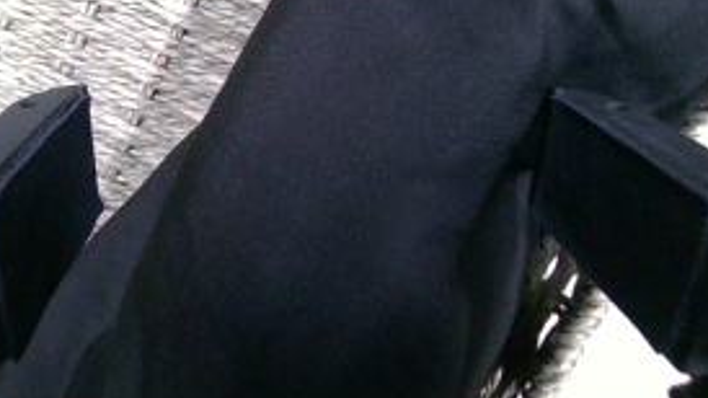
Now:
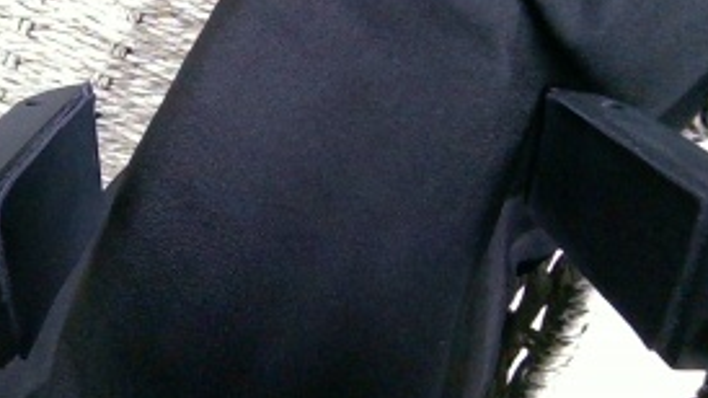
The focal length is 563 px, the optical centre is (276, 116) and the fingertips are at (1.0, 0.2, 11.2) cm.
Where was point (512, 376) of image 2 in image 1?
[543, 340]
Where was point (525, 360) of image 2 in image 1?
[555, 325]
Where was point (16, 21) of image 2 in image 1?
[85, 4]
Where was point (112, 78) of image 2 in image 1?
[169, 58]
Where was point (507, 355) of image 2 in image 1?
[538, 319]
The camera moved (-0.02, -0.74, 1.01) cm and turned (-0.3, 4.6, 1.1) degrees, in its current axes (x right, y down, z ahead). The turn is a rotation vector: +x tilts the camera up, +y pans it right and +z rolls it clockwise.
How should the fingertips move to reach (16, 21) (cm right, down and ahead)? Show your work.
Match in image 1: (85, 4)
Lens distortion: small
Without the rotation = (85, 4) rotated by (0.3, -4.6, -1.1) degrees = (31, 2)
Shift in y = 2 - 21 = -19 px
Pixels from centre = 2 - 116 = -114 px
Depth = (focal length * move down - pixels from centre * move ahead) / shift = (563 * (-0.74) - (-114) * 1.01) / (-19) = (-416.62 - (-115.14)) / (-19) = -301.48 / (-19) = 15.9 cm
Right of the camera = (x - centre x) * depth / focal length = (16 - 276) * 15.9 / 563 = -7.3 cm
Down from the camera = (y - centre y) * depth / focal length = (21 - 116) * 15.9 / 563 = -2.7 cm
Offset = (right, down, depth) - fingertips = (-7.3, -2.7, 15.9) - (1.0, 0.2, 11.2) = (-8.3, -2.9, 4.7) cm
Would the fingertips close on that exact spot? no
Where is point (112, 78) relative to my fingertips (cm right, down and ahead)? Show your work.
Match in image 1: (169, 58)
Lens distortion: small
Without the rotation = (169, 58) rotated by (0.3, -4.6, -1.1) degrees = (120, 56)
Shift in y = 56 - 78 = -22 px
Pixels from centre = 56 - 116 = -60 px
Depth = (focal length * move down - pixels from centre * move ahead) / shift = (563 * (-0.74) - (-60) * 1.01) / (-22) = (-416.62 - (-60.6)) / (-22) = -356.02 / (-22) = 16.2 cm
Right of the camera = (x - centre x) * depth / focal length = (112 - 276) * 16.2 / 563 = -4.7 cm
Down from the camera = (y - centre y) * depth / focal length = (78 - 116) * 16.2 / 563 = -1.1 cm
Offset = (right, down, depth) - fingertips = (-4.7, -1.1, 16.2) - (1.0, 0.2, 11.2) = (-5.7, -1.3, 5.0) cm
Would the fingertips close on that exact spot? no
